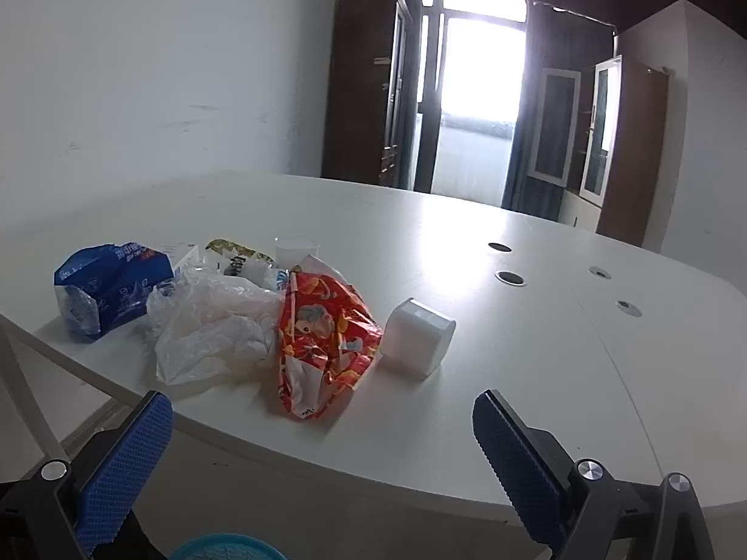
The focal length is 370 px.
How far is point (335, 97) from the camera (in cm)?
232.5
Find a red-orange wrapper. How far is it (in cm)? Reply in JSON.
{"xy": [323, 332], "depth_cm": 37.3}
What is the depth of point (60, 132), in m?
0.722
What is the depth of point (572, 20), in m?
1.965
